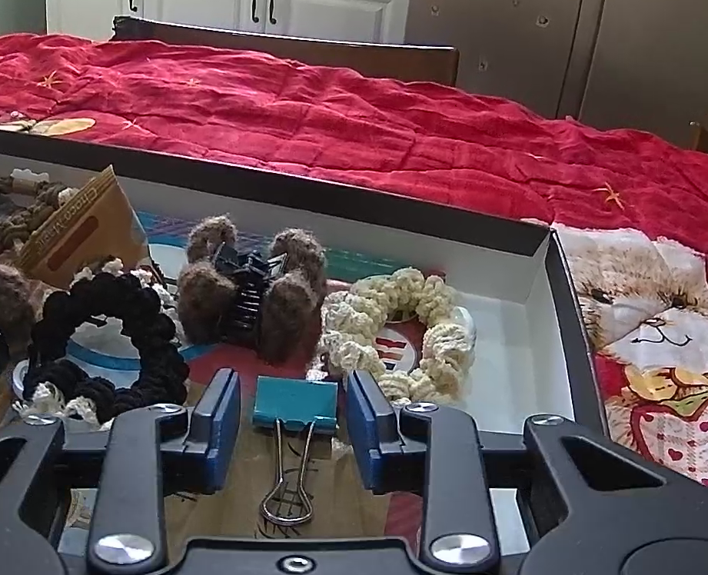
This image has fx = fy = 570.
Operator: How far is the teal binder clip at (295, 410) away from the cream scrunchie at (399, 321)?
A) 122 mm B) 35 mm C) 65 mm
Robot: C
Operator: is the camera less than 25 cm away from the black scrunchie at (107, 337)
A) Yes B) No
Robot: A
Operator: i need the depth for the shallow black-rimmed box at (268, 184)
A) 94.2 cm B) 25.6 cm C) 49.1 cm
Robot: B
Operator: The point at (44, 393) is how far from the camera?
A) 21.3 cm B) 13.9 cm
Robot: B
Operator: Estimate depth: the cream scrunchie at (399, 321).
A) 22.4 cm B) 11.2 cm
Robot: A
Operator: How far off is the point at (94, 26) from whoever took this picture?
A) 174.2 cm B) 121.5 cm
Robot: A
